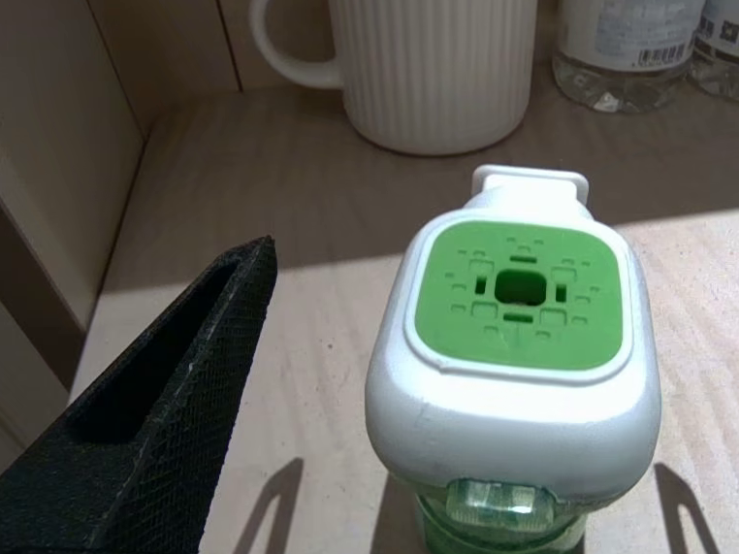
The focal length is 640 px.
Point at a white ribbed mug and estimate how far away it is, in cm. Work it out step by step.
Location: (433, 34)
Edge pixels: (254, 41), (534, 41)
Apparent size = 534 - 254 = 280 px
Physical size ≈ 12.0 cm
Distance = focal length · physical size / apparent size = 640 · 12.0 / 280 = 27.4 cm
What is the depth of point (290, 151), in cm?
29.8
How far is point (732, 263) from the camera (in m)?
0.24
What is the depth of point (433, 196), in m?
0.27
